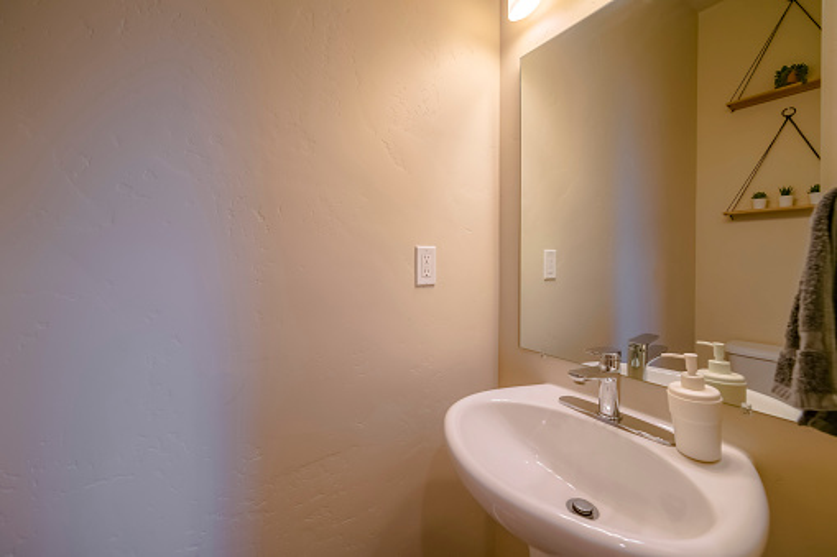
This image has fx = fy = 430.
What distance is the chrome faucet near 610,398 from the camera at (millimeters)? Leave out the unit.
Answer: 776
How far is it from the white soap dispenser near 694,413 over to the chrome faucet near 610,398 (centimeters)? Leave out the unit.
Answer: 17.0
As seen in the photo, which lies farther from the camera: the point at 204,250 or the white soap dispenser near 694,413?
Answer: point at 204,250
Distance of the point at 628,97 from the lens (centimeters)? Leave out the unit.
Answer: 89.1
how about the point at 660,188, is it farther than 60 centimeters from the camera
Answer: yes
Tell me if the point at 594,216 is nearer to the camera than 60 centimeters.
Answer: no
